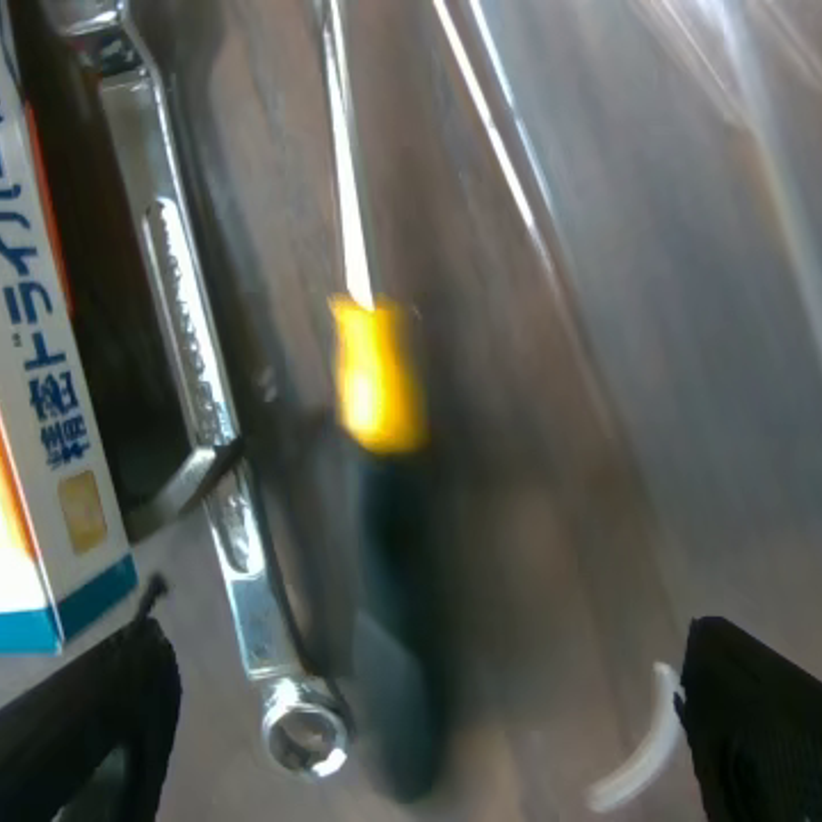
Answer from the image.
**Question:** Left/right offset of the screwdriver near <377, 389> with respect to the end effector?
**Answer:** Left 0.9 centimetres.

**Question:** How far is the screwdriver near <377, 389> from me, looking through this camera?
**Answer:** 14.5 centimetres.

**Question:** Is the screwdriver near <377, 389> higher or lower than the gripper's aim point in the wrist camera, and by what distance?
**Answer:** Up 1.4 centimetres.

